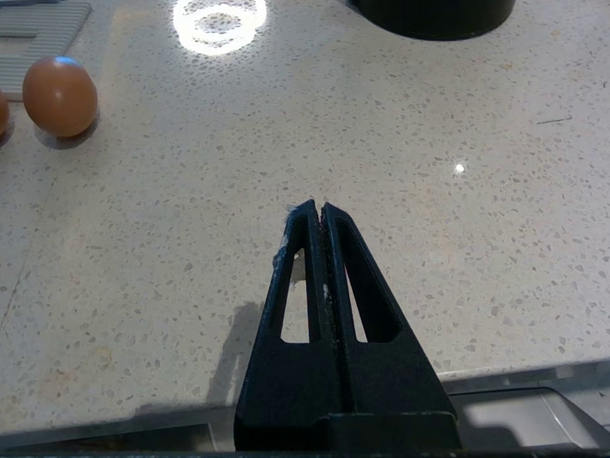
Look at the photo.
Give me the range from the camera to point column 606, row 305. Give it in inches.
Approximately 8.5 in.

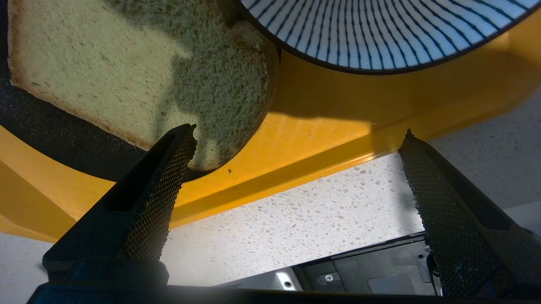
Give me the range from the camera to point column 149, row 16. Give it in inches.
Approximately 5.0 in.

